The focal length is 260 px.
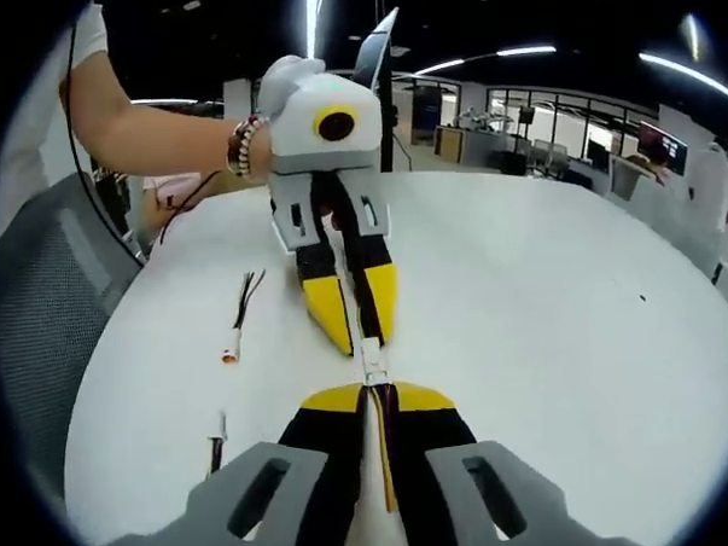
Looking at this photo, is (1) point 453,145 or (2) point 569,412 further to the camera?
(1) point 453,145

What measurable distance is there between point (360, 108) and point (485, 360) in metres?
0.177

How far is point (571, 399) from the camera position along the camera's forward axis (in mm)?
105

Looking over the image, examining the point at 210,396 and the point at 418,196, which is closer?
the point at 210,396

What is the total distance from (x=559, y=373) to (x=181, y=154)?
386 millimetres

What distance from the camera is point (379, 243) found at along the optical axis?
17.0cm

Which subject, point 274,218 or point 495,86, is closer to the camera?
point 274,218

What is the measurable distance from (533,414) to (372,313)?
0.385 ft

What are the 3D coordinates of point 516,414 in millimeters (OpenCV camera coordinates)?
(84, 79, 107)

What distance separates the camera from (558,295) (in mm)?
187

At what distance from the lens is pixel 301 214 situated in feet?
0.547

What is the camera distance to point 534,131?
13.098ft

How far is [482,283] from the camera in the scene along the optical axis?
0.206 metres

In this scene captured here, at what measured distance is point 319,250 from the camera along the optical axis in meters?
0.158

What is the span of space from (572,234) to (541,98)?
19.780 ft

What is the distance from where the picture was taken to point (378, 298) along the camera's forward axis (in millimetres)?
156

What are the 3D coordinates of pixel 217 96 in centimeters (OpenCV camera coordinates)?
(-349.1, -415.5, 419.6)
